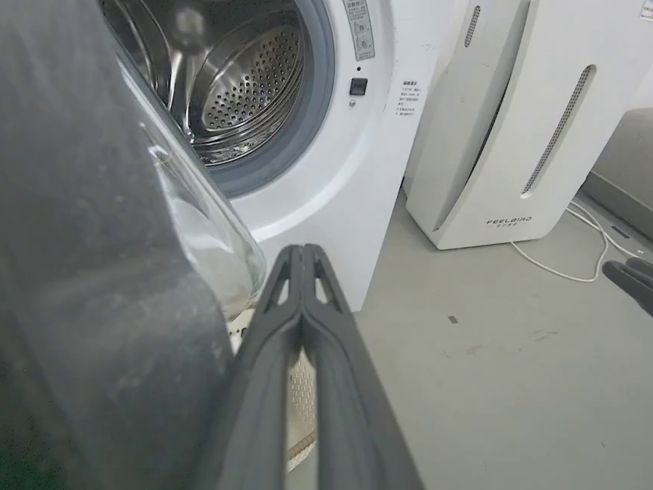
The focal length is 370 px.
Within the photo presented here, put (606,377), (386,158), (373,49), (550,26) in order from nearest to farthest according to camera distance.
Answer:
(373,49), (386,158), (550,26), (606,377)

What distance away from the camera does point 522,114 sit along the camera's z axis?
77.2 cm

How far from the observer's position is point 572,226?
1.22m

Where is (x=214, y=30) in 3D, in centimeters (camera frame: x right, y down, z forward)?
(-22.4, -42.9, 71.0)

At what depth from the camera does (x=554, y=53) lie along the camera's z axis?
695 millimetres

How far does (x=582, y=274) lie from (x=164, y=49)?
1.17 meters

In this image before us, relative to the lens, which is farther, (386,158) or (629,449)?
(629,449)

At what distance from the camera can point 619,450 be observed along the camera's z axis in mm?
665

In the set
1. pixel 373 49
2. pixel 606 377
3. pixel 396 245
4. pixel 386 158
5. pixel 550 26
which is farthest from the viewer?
pixel 396 245

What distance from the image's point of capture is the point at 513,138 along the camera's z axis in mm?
807

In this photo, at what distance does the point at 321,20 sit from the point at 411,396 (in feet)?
2.05

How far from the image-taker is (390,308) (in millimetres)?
855

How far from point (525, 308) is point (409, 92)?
660 mm

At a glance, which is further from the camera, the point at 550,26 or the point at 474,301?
the point at 474,301

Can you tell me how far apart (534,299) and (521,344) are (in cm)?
16.7

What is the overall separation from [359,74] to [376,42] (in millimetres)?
43

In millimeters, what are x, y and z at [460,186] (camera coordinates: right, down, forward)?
(330, -146, 932)

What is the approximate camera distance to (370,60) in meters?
0.47

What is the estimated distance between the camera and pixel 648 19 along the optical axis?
701mm

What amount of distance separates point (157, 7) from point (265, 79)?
0.24 metres

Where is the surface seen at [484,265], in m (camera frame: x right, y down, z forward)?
(0.421, 0.055, 1.014)

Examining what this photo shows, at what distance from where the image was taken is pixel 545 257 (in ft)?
3.55
